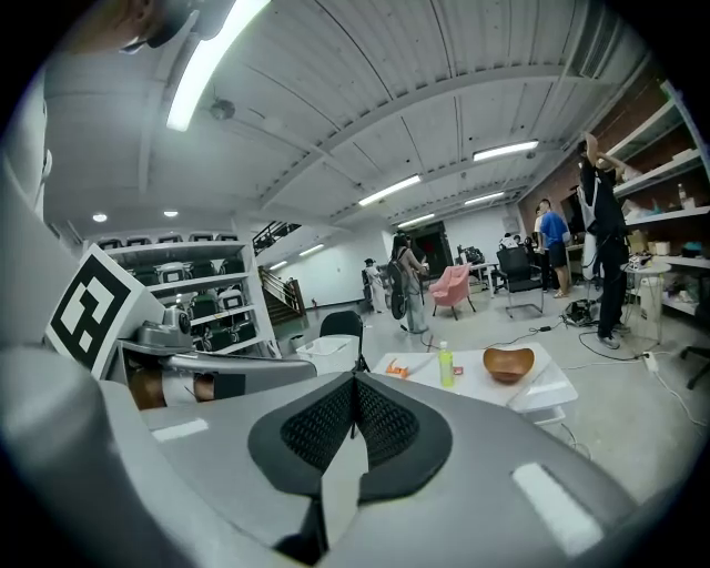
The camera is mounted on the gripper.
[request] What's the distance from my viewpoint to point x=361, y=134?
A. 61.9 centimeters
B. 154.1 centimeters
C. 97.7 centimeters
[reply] B
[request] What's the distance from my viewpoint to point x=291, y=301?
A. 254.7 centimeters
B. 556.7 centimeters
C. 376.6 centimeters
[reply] B
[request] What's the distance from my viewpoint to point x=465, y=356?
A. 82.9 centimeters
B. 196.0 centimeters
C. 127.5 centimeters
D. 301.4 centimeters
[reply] A
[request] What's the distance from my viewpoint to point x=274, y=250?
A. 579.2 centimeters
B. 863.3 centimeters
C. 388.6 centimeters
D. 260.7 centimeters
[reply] A
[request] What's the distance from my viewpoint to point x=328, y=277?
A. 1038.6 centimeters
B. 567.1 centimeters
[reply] B
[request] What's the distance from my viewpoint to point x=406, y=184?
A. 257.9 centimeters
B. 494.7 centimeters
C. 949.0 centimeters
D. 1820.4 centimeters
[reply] A
